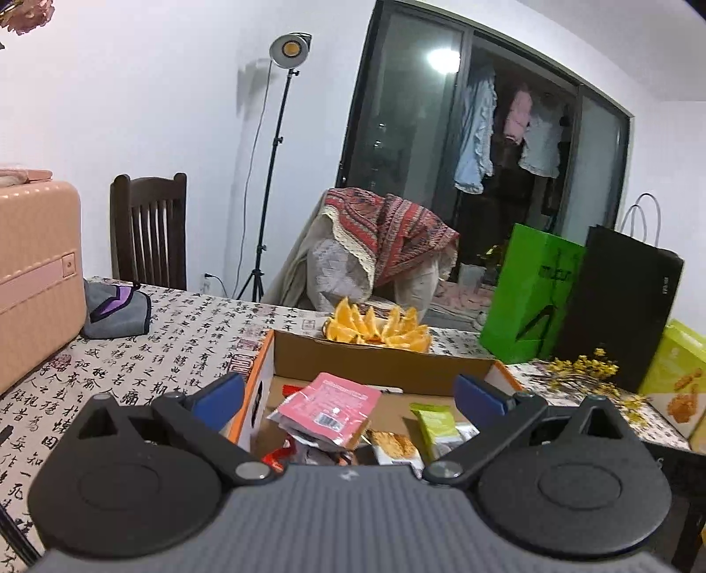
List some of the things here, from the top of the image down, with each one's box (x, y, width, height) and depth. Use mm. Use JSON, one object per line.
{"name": "dark wooden chair", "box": [110, 173, 77, 117], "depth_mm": 798}
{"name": "red patterned blanket", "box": [325, 188, 133, 98], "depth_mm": 1115}
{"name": "green paper bag", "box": [480, 224, 105, 140], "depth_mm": 543}
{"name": "gray fabric pouch", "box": [81, 281, 70, 58], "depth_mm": 453}
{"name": "orange slice", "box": [333, 297, 22, 33], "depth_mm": 573}
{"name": "orange slice", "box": [351, 304, 17, 35], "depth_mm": 579}
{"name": "orange slice", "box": [380, 305, 21, 35], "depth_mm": 581}
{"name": "orange slice", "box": [364, 307, 17, 35], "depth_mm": 571}
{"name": "orange slice", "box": [398, 307, 20, 27], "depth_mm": 573}
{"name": "cardboard box", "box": [227, 331, 295, 126], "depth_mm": 429}
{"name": "orange slice", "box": [409, 334, 23, 19], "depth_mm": 509}
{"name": "pink snack package", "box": [269, 373, 112, 78], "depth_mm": 288}
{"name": "green snack package", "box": [410, 403, 54, 58], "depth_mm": 335}

